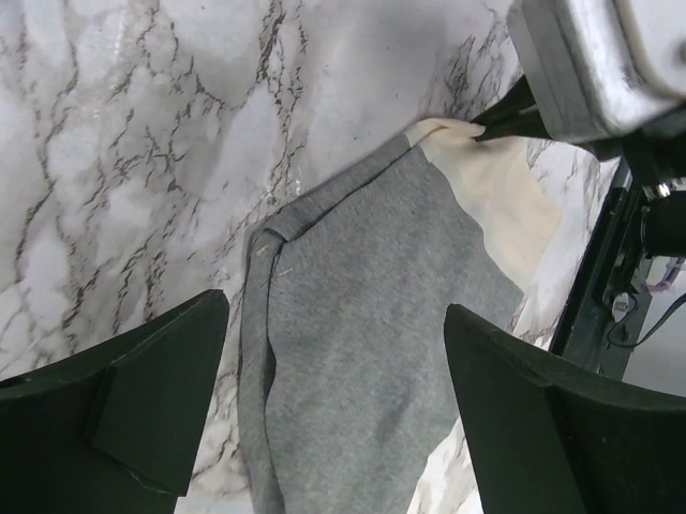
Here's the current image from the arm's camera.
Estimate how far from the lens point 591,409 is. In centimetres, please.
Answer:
6.8 centimetres
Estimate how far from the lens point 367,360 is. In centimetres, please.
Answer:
23.7 centimetres
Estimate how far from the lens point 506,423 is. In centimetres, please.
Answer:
10.1 centimetres
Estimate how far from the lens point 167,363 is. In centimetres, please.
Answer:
10.6 centimetres
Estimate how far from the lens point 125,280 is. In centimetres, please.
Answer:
16.4 centimetres
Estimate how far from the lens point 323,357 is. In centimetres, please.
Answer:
21.9 centimetres
